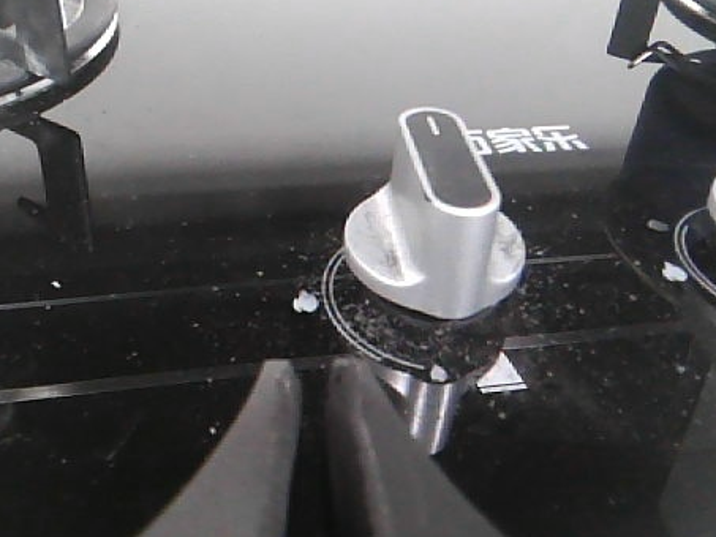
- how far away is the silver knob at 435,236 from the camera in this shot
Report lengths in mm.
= 162
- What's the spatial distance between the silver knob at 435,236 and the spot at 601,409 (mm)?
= 52
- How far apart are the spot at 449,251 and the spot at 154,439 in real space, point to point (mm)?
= 70
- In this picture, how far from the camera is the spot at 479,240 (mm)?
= 160
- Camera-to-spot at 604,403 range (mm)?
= 174
